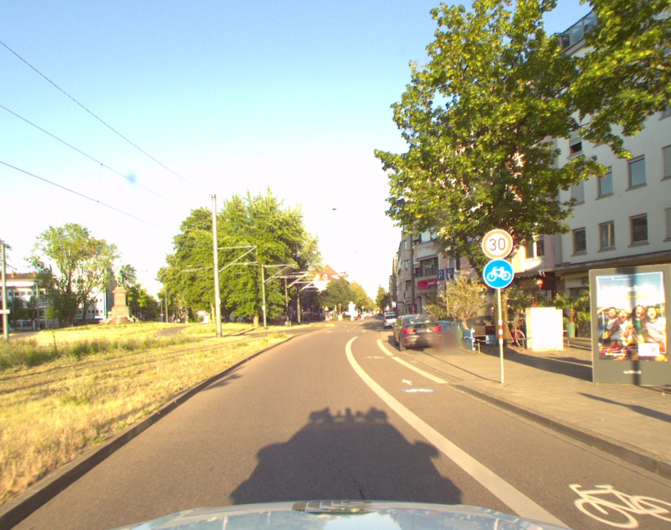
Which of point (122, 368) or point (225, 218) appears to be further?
point (225, 218)

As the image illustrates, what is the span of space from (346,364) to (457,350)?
559 cm

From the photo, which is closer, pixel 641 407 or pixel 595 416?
pixel 595 416

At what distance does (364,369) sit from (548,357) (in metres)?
5.96

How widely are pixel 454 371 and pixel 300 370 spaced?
4267 mm

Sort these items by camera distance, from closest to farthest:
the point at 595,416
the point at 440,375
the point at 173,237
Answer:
the point at 595,416
the point at 440,375
the point at 173,237

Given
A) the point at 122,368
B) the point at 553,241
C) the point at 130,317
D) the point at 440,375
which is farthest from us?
the point at 130,317

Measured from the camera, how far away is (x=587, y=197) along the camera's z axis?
1139 inches

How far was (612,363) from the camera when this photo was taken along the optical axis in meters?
9.87

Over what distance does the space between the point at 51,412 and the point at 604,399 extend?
8.62 metres

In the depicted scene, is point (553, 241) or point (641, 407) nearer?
point (641, 407)

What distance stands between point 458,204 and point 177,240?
52.0m

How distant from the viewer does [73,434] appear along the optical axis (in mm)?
5614

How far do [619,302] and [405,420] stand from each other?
575cm

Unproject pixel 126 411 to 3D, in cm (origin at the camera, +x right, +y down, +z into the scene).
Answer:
(-320, 221, 719)

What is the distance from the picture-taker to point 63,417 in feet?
21.5

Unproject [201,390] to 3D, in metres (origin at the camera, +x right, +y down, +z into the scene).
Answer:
(-2.80, 2.59, 9.92)

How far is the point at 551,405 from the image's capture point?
24.0ft

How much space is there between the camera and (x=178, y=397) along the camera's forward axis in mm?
8625

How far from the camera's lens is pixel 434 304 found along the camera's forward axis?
27667 millimetres

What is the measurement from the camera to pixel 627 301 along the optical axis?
9873mm

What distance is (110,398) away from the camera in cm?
839

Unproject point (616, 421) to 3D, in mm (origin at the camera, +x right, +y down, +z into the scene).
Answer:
(3628, 1999, 6213)
